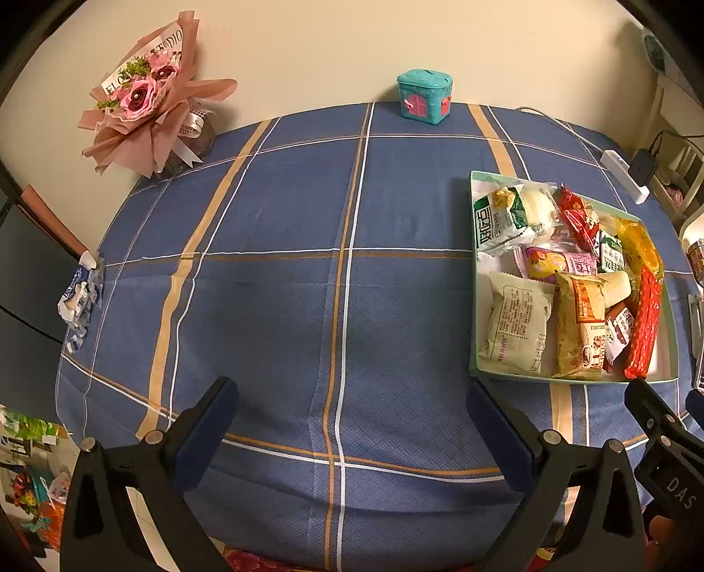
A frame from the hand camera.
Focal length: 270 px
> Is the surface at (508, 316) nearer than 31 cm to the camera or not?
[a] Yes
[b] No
a
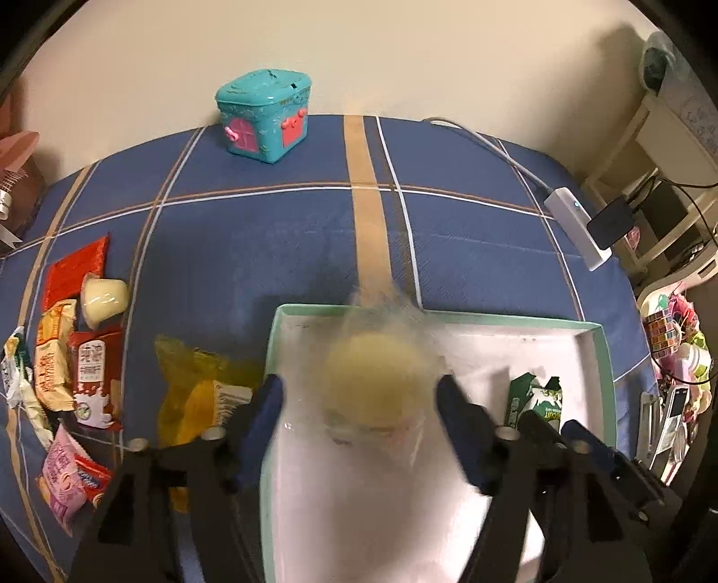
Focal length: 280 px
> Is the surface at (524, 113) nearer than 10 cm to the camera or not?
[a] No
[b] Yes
a
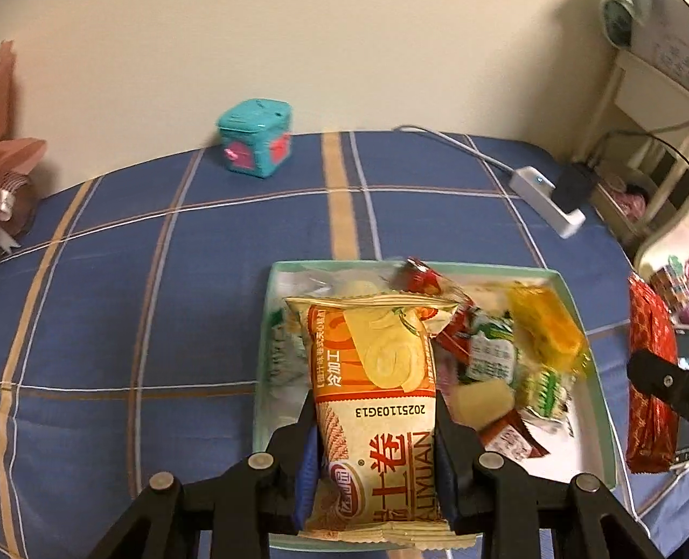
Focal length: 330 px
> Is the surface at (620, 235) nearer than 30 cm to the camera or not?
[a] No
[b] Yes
a
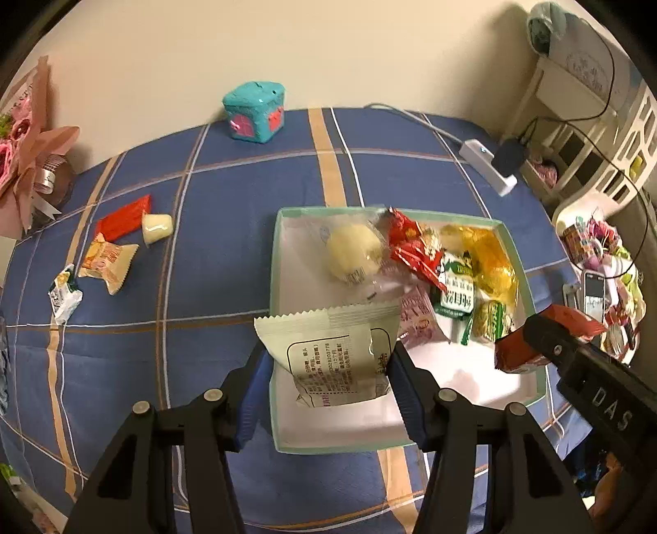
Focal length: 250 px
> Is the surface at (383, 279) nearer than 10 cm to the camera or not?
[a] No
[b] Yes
a
